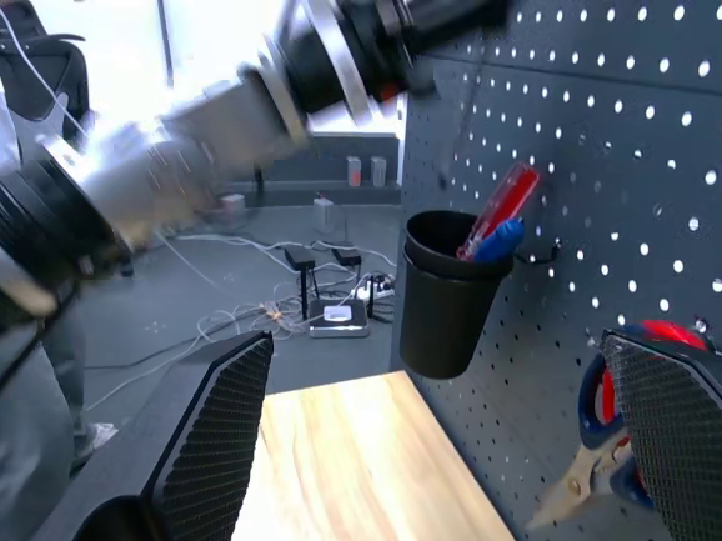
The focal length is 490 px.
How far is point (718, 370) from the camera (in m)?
0.08
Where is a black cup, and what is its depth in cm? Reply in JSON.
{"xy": [450, 292], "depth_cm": 31.9}
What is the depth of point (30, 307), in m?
0.23
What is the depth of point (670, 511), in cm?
8.2
